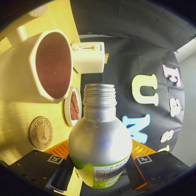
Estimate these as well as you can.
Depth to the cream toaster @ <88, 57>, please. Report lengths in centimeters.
34.5 centimeters

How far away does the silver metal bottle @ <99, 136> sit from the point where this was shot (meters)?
0.067 meters

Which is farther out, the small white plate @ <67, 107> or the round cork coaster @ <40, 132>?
the small white plate

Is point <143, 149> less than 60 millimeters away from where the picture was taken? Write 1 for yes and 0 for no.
0

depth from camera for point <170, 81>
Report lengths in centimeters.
78.0 centimeters

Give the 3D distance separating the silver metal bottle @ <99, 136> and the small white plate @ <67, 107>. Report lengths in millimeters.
278 millimeters

